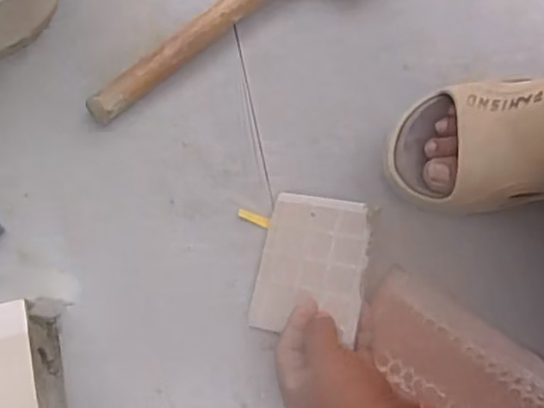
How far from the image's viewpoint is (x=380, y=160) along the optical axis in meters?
0.564

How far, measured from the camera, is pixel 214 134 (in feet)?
1.846

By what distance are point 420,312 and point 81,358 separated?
286 millimetres

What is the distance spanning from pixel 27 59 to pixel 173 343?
0.288 meters

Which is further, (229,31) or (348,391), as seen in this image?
(229,31)

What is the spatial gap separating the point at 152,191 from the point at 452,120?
0.265 metres

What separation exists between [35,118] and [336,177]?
27.6 cm

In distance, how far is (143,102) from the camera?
56.2 centimetres

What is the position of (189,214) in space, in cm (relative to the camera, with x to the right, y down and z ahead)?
(-7.3, 0.9, 54.8)

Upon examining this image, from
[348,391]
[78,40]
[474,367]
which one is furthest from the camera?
[78,40]

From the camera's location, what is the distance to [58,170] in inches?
21.69

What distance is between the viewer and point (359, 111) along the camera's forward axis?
1.887ft

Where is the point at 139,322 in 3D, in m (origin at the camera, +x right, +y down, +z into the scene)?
(-0.112, 0.100, 0.525)

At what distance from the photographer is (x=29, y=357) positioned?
16.77 inches

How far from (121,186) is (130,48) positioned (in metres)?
0.133

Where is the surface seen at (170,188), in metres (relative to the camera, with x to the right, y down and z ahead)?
(-0.091, -0.014, 0.553)

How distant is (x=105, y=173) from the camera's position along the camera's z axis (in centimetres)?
55.5

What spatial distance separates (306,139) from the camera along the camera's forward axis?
0.564 meters

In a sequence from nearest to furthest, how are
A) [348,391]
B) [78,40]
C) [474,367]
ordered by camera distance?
1. [348,391]
2. [474,367]
3. [78,40]

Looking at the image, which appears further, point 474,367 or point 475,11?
point 475,11

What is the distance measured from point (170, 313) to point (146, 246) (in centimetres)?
6.2

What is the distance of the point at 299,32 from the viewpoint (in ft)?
1.908

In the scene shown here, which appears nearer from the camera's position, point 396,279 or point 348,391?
point 348,391
